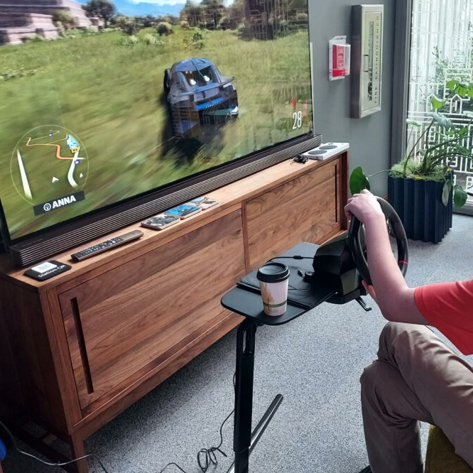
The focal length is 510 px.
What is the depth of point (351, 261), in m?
1.261
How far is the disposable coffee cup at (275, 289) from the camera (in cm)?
115.9
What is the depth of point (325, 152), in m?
2.756
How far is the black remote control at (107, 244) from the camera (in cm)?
162.4
